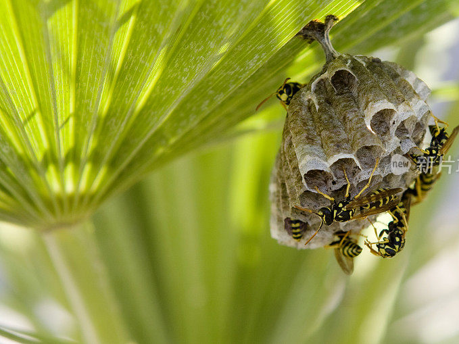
Operator: how long is the thing, the wasp @ (354, 204)
Robot: It's 2.2 cm long.
Operator: Depth estimate for the wasp @ (354, 204), please.
Robot: 14.8 cm.
